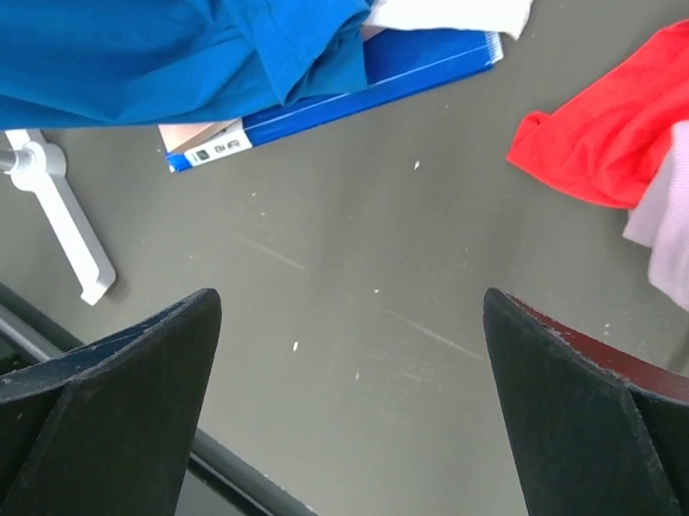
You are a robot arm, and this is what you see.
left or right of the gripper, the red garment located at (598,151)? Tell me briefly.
Should be right.
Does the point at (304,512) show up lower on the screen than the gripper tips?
Yes.
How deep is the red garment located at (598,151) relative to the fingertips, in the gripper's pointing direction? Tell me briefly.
0.161 m.
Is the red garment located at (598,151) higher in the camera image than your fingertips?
Yes.
